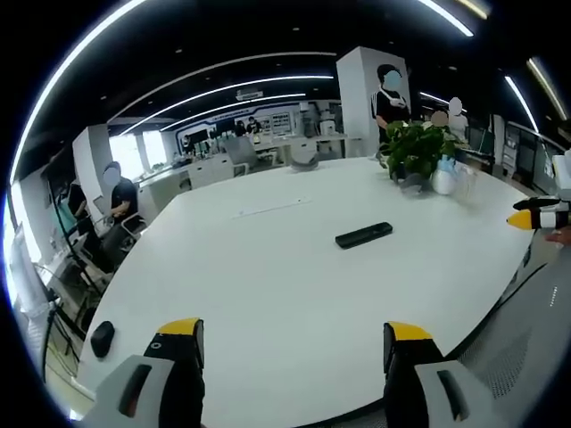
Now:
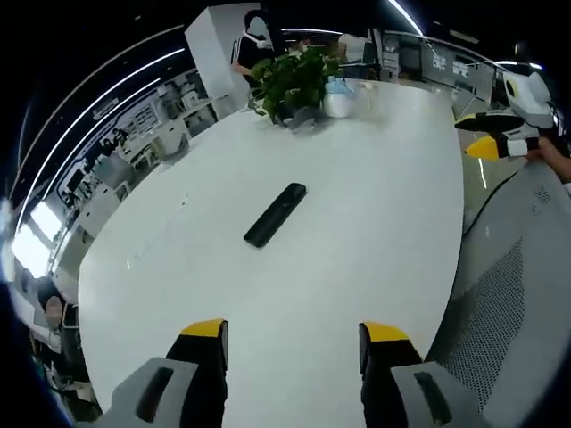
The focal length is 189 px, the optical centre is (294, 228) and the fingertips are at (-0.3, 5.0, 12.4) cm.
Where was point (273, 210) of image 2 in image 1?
[363, 231]
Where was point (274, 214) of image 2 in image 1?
[363, 234]
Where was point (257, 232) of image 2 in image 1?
[346, 238]
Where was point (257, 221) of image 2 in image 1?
[349, 233]
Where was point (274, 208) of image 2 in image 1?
[365, 230]
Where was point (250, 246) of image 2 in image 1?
[336, 246]
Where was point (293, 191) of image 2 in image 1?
[383, 227]
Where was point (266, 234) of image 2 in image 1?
[352, 243]
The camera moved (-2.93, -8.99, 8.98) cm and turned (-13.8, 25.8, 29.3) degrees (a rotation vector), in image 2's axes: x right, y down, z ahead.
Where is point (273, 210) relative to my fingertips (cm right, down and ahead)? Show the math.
Match in image 1: (363, 231)
Lens distortion: small
With the camera's turn undone = (363, 231) rotated by (13.8, -25.8, -29.3) degrees = (260, 174)
Shift in y = 174 − 210 = -36 px
Pixels from centre = 174 − 228 = -54 px
Depth = (focal length × move down − pixels from centre × move ahead) ÷ shift = (189 × (-8.99) − (-54) × 8.98) ÷ (-36) = (-1699.11 − (-484.92)) ÷ (-36) = -1214.19 ÷ (-36) = 33.7 cm
Right of the camera ≈ -4.0 cm
Down from the camera ≈ -3.2 cm
From the fingertips = (right, down, depth) − fingertips = (-4.0, -3.2, 33.7) − (-0.3, 5.0, 12.4) = (-3.7, -8.2, 21.3) cm
Between the fingers? no
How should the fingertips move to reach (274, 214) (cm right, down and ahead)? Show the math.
Match in image 1: (363, 234)
Lens distortion: small
With the camera's turn undone = (363, 234) rotated by (13.8, -25.8, -29.3) degrees = (262, 177)
Shift in y = 177 − 214 = -37 px
Pixels from centre = 177 − 228 = -51 px
Depth = (focal length × move down − pixels from centre × move ahead) ÷ shift = (189 × (-8.99) − (-51) × 8.98) ÷ (-37) = (-1699.11 − (-457.98)) ÷ (-37) = -1241.13 ÷ (-37) = 33.5 cm
Right of the camera ≈ -3.7 cm
Down from the camera ≈ -2.4 cm
From the fingertips = (right, down, depth) − fingertips = (-3.7, -2.4, 33.5) − (-0.3, 5.0, 12.4) = (-3.4, -7.4, 21.1) cm
Between the fingers? no
